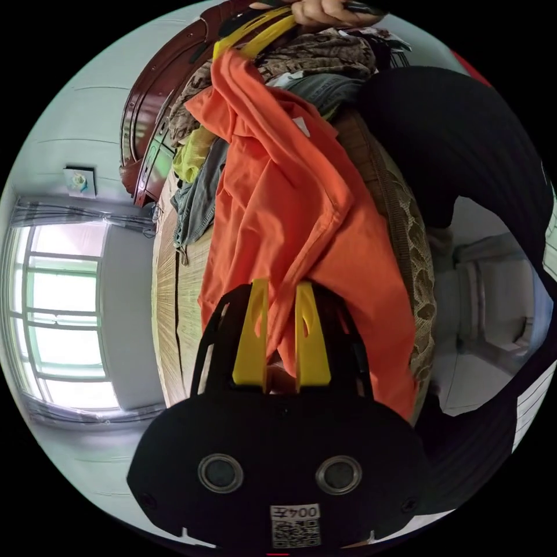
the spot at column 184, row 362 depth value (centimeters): 58
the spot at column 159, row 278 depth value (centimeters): 101
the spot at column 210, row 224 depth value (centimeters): 43
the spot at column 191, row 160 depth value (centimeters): 29
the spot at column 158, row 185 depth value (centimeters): 112
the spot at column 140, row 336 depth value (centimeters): 158
